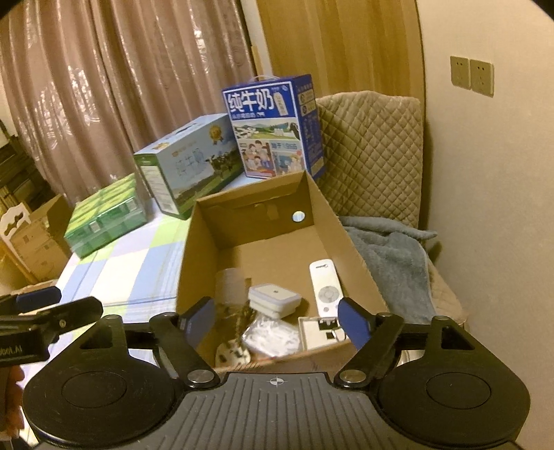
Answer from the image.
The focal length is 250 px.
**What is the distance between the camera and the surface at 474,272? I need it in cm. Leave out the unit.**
65.9

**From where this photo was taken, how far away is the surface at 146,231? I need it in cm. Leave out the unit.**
66.7

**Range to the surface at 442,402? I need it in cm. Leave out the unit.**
4.0

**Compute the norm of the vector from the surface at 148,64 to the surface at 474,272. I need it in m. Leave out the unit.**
1.882

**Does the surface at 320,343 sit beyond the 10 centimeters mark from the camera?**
Yes

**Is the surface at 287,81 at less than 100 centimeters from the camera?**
Yes

